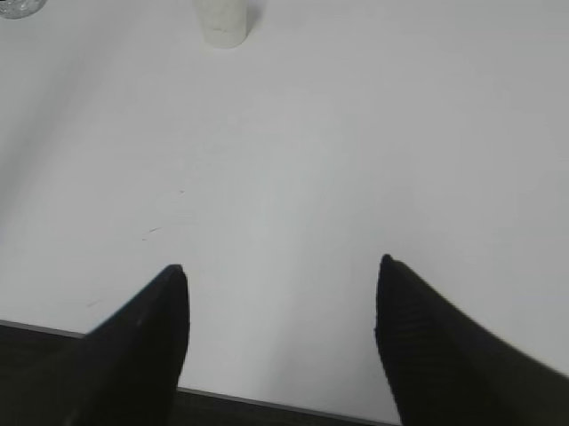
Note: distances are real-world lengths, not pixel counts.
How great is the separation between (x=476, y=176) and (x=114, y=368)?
0.409 metres

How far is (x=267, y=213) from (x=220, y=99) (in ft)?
0.528

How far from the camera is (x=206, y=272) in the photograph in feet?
1.198

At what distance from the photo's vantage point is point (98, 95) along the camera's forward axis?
0.489 meters

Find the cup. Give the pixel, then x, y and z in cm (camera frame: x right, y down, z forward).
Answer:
[222, 22], at (-7.3, -19.9, 50.0)

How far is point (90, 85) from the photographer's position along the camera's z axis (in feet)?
1.637

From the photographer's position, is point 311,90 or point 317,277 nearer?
point 317,277

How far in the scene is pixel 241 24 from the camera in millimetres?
520

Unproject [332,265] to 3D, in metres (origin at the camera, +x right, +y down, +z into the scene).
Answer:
(0.038, 0.058, 0.367)

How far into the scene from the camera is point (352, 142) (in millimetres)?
447

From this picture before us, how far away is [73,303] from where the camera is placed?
0.351m

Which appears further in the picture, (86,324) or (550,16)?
(550,16)

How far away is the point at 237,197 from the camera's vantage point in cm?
40.8

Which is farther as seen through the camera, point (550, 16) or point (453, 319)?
point (550, 16)

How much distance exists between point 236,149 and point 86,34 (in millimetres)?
277

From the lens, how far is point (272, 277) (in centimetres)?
36.2

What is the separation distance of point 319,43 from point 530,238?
324mm

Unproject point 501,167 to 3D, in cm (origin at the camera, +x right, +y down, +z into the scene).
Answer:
(20.8, -2.9, 42.5)
